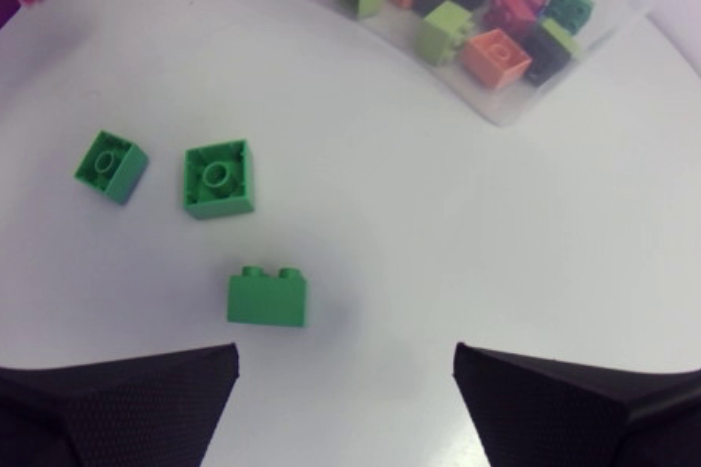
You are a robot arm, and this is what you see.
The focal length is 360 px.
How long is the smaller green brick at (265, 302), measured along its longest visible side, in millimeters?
31 mm
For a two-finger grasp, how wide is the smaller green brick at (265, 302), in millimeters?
19 mm
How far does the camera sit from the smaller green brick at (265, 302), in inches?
5 in
